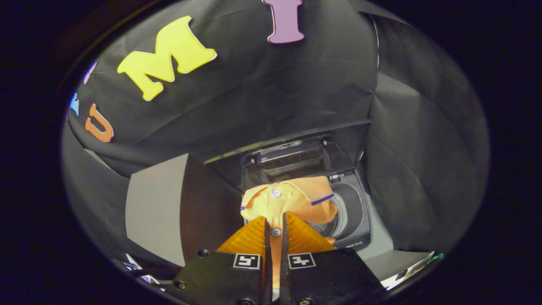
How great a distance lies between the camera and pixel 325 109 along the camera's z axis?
62.4 centimetres

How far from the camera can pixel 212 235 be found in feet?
0.870

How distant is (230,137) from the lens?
690 millimetres

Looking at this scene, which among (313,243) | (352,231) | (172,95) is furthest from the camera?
(172,95)

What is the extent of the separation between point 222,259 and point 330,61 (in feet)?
2.113

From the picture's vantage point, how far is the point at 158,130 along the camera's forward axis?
53.5 cm

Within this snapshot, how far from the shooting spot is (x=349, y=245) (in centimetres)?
26.2

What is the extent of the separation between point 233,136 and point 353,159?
0.541m

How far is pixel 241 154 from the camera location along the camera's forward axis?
261mm

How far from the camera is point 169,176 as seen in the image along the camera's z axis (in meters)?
0.270

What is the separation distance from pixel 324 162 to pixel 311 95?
39.7 centimetres

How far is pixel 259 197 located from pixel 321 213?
0.254ft

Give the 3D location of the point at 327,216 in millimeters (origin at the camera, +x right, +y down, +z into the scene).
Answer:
(70, 90, 152)

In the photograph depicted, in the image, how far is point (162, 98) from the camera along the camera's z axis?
0.421 meters

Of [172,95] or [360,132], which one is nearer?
[360,132]

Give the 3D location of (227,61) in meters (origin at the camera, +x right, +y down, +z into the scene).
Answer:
(-0.155, -0.365, 0.388)

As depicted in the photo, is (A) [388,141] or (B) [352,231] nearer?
(B) [352,231]

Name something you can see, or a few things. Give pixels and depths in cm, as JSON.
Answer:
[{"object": "small grey top-loading washing machine", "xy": [345, 209], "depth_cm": 34.6}]
